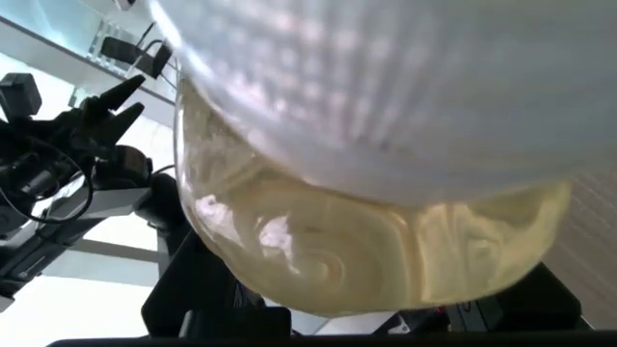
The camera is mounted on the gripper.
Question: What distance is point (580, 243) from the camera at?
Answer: It's roughly 27.0 cm from the lens.

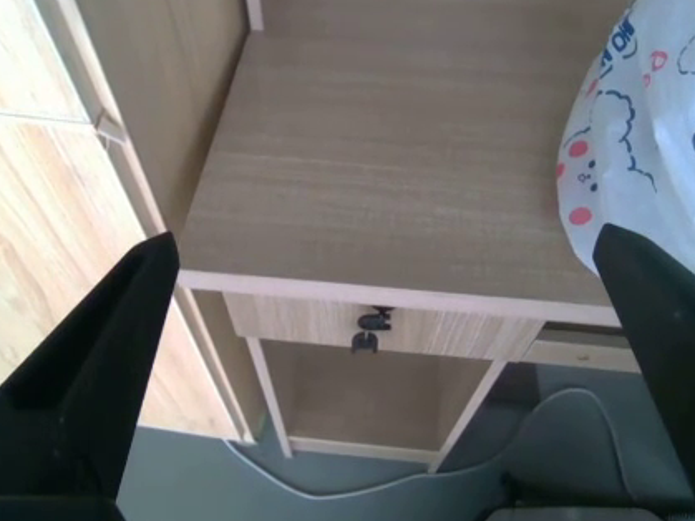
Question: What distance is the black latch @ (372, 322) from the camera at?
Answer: It's roughly 47.8 cm from the lens.

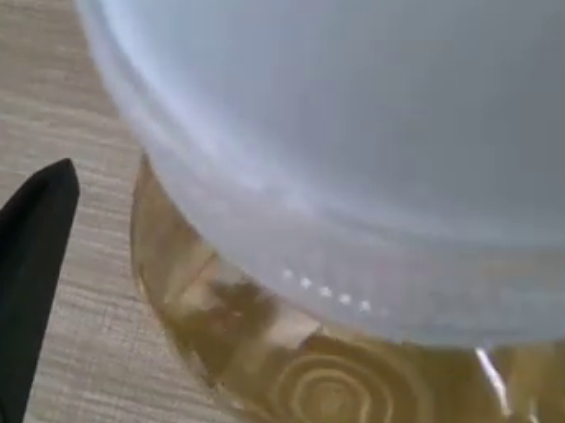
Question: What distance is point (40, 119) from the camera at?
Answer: It's roughly 22.6 cm from the lens.

